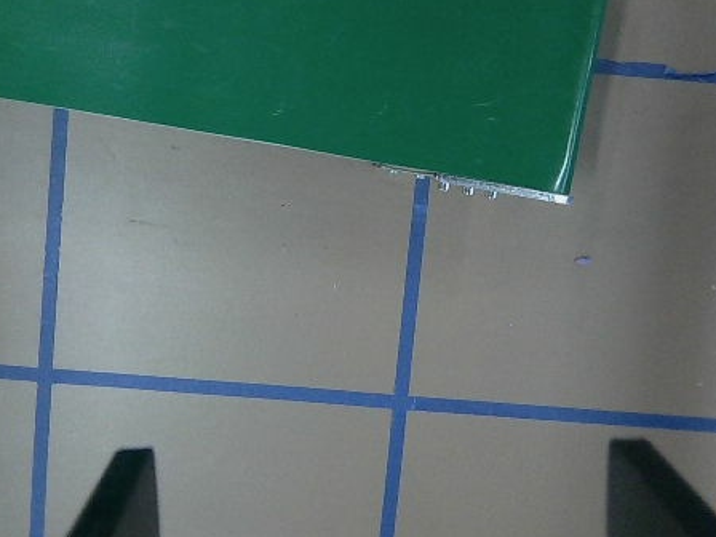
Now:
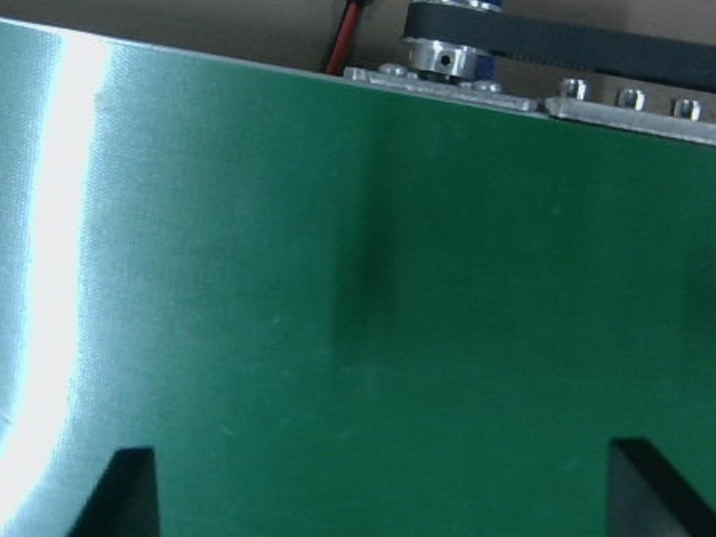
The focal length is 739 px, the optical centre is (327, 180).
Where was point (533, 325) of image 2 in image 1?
[481, 10]
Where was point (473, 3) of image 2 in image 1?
out of view
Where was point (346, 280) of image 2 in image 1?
out of view
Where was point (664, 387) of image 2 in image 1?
[538, 37]
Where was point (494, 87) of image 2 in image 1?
out of view
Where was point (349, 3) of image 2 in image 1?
out of view
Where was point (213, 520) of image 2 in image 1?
[333, 112]
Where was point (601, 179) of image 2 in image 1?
out of view
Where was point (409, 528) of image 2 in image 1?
[427, 110]
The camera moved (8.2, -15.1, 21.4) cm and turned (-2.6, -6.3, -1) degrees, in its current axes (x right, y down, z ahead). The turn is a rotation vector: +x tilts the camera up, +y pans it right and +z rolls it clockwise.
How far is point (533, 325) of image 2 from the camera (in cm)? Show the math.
Same point in image 1: (481, 10)
Lens distortion: small
Without the rotation = (481, 10) rotated by (2.6, 6.3, 1) degrees = (574, -28)
Parallax in y = -28 - 325 = -353 px
Pixels from centre = -28 - 180 = -208 px
Depth = (focal length * move down - pixels from centre * move ahead) / parallax = (739 * (-15.1) - (-208) * 21.4) / (-353) = (-11158.9 - (-4451.2)) / (-353) = -6707.7 / (-353) = 19.0 cm
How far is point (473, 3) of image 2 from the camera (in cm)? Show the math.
Same point in image 1: out of view, so can't triangulate
Estimated depth: about 20.4 cm
